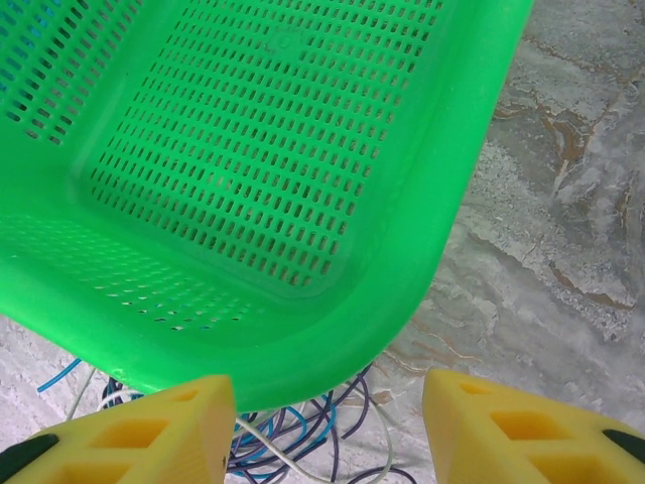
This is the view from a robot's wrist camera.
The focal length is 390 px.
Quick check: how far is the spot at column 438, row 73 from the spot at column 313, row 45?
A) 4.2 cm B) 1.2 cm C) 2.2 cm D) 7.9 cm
D)
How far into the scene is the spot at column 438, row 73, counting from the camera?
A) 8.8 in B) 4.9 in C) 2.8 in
A)
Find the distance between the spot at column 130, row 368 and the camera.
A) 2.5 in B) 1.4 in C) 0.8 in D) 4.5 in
D)
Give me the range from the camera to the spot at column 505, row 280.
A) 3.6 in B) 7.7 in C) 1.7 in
B)
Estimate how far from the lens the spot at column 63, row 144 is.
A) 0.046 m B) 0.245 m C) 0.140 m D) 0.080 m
B)
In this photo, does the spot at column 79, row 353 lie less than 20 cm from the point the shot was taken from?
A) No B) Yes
B)
